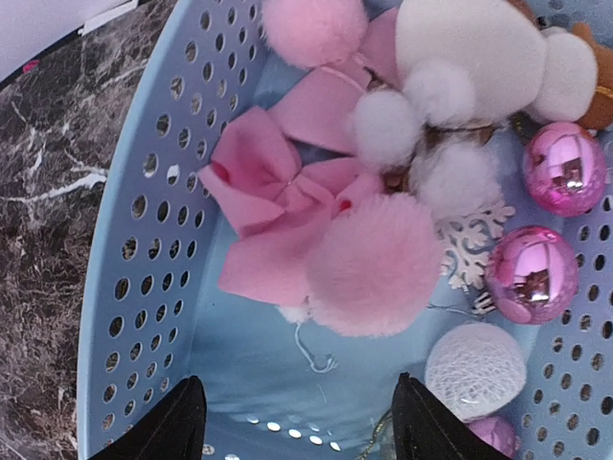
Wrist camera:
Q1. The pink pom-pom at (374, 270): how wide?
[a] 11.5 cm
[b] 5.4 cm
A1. b

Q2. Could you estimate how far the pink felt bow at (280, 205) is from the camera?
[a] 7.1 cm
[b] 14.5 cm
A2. b

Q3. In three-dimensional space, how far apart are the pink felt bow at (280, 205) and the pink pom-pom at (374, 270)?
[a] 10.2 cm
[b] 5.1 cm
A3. b

